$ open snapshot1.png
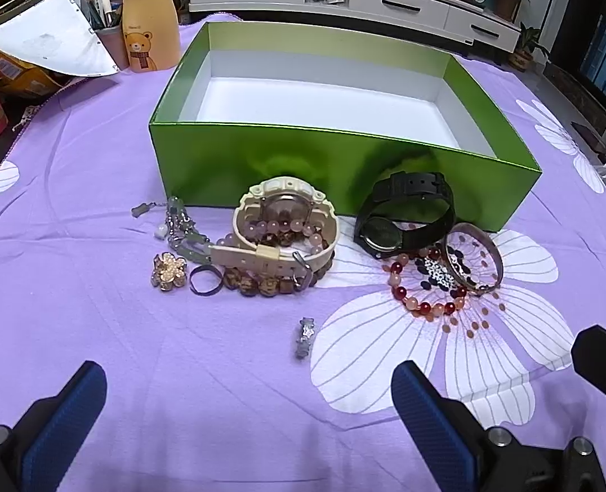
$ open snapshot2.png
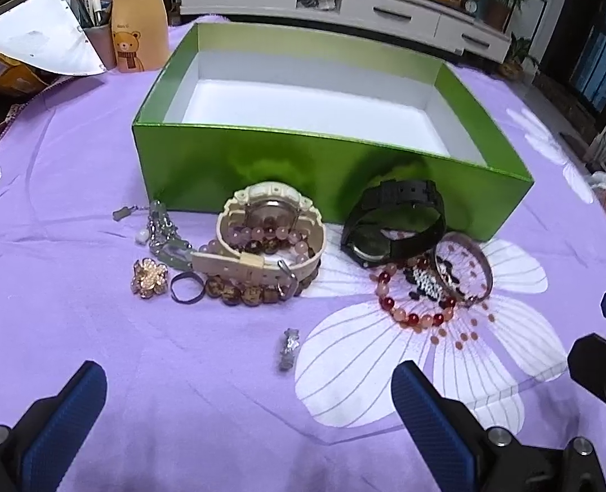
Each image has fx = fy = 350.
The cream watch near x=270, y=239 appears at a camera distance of 21.9cm.
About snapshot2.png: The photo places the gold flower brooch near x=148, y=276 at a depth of 18.4cm.
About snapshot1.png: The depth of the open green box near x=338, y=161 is 21.1cm.
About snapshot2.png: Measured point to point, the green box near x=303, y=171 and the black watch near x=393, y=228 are 8.9cm apart.
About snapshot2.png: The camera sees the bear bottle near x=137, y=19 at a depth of 29.9cm.
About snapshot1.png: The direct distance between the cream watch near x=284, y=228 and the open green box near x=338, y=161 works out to 5.6cm.
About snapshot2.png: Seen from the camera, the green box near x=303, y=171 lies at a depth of 20.8cm.
